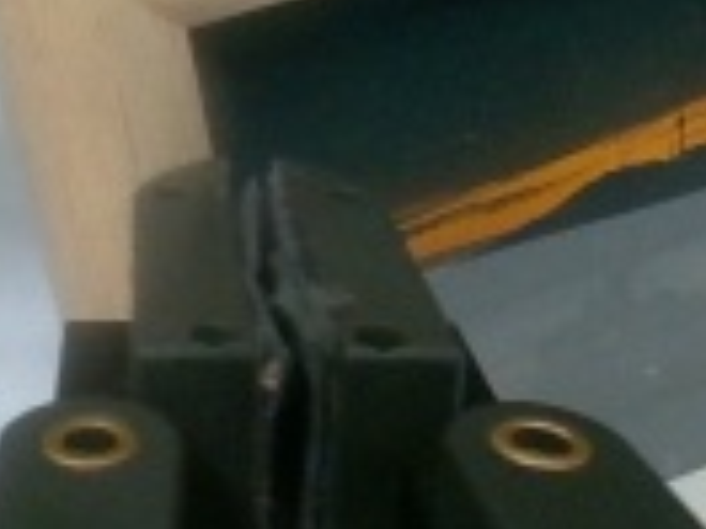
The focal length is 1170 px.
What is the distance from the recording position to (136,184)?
0.305ft

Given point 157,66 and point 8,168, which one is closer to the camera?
point 157,66

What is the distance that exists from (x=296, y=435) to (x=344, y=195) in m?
0.024

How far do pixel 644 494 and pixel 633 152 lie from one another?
7.6 cm

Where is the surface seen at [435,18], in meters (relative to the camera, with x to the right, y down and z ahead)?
(0.008, -0.025, 0.122)

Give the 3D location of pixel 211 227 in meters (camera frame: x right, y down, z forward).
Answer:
(-0.011, -0.003, 0.089)

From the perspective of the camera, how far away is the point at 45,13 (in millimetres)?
85

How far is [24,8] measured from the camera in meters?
0.085

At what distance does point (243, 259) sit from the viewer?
0.286ft

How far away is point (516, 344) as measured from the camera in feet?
0.441

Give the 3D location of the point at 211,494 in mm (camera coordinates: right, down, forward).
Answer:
(-10, 15, 77)

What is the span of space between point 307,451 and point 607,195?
7.2 cm

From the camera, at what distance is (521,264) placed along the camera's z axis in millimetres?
130

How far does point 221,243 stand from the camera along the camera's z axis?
8.7 cm

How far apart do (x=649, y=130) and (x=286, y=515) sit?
0.075 meters

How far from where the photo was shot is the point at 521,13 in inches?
4.96

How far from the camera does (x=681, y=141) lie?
14.2 centimetres
